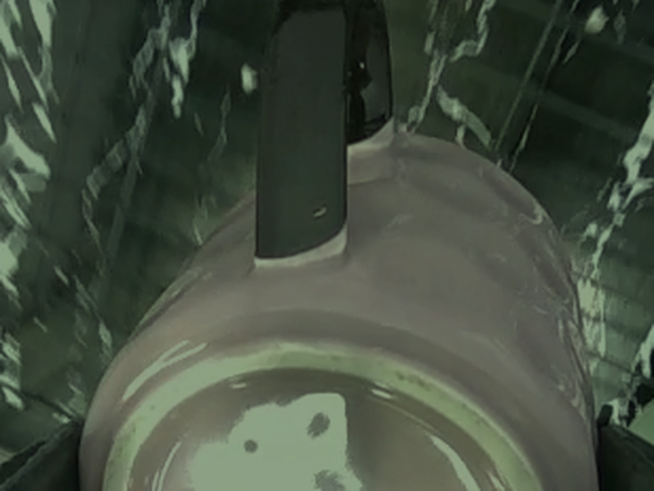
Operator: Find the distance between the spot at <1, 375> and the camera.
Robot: 42.0cm
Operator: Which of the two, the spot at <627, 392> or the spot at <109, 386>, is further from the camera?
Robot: the spot at <627, 392>
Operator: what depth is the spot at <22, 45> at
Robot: 37.5cm
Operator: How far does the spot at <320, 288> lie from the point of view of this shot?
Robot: 11.5cm
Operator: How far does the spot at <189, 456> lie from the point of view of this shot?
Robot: 11.9cm
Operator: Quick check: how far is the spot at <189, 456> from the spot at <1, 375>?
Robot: 33.6cm
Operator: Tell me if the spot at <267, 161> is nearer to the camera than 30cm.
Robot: yes
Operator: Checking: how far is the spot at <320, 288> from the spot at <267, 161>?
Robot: 2.4cm
